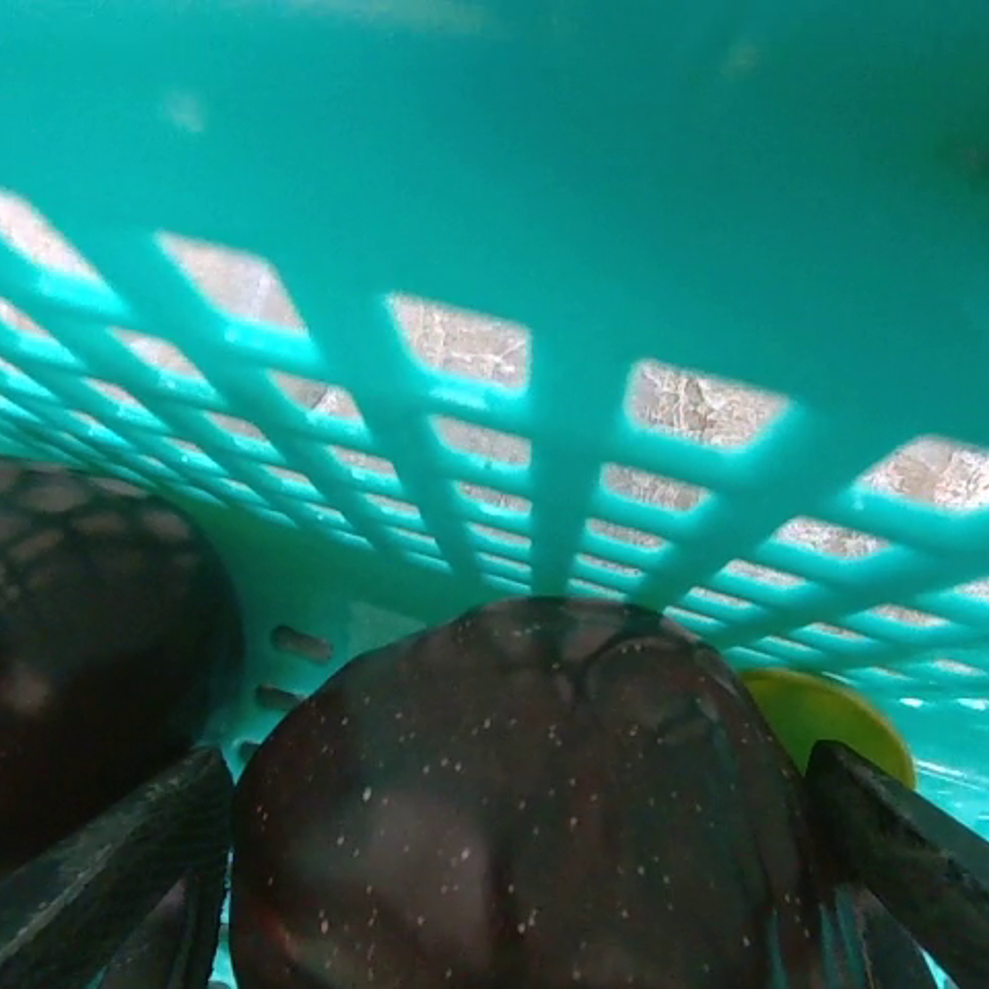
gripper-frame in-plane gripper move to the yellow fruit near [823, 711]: Right by 39 millimetres, then up by 4 millimetres
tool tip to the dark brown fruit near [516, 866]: 26 millimetres
